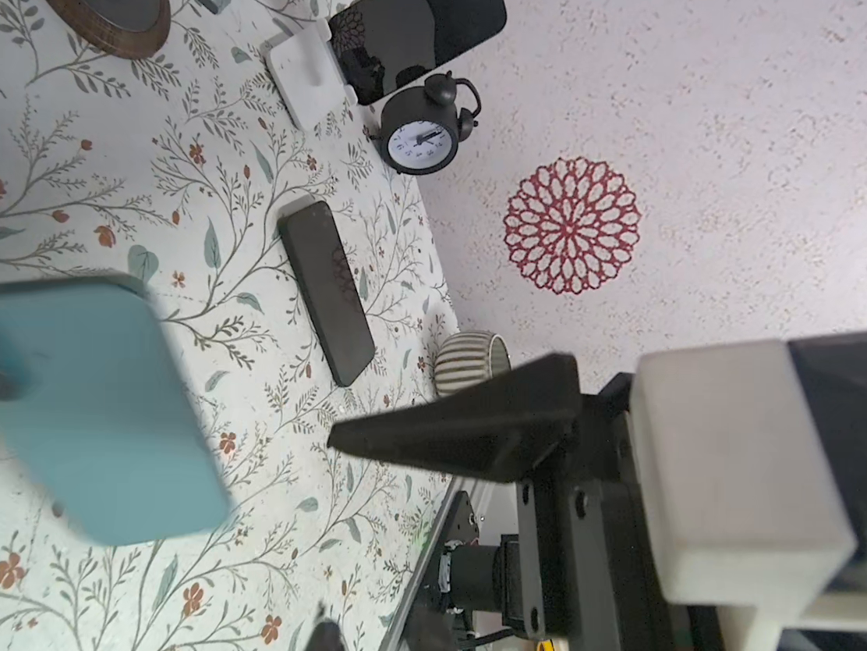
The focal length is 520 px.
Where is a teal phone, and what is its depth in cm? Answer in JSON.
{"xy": [58, 350], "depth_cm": 17.8}
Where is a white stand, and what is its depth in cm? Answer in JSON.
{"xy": [302, 61], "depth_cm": 46.8}
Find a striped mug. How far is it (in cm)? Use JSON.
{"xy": [473, 353], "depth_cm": 61.2}
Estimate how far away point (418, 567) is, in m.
0.543
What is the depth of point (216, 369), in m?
0.345
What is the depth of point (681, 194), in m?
0.629
